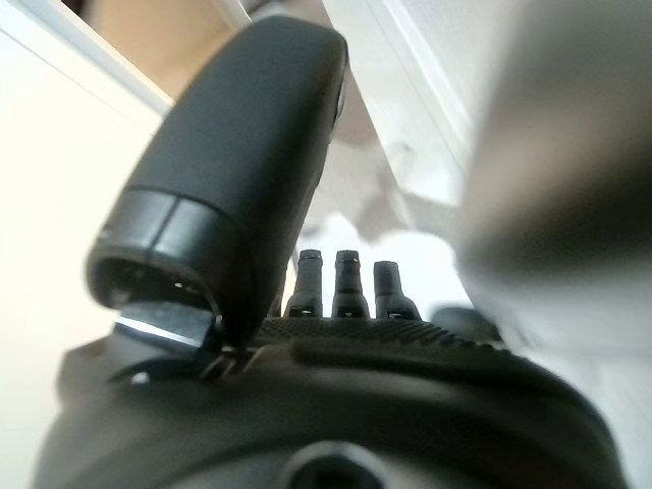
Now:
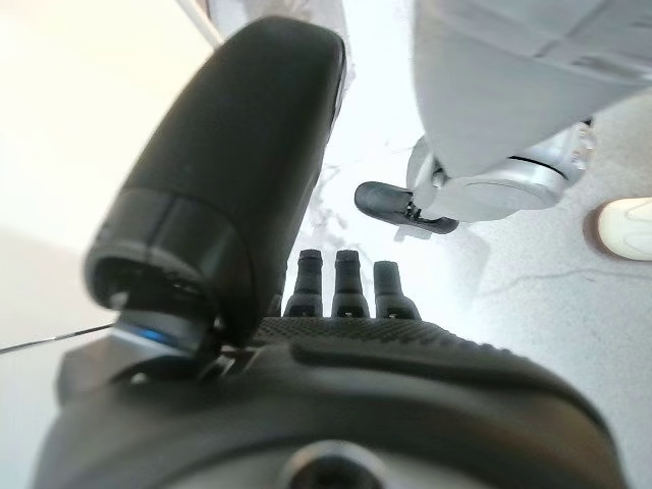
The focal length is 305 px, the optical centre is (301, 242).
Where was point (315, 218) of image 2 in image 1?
hidden
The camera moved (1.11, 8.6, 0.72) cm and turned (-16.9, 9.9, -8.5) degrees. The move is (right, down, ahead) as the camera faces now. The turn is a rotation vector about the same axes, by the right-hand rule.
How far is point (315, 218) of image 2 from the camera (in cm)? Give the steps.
Same point in image 1: hidden, so can't triangulate
Estimated depth: about 81.4 cm
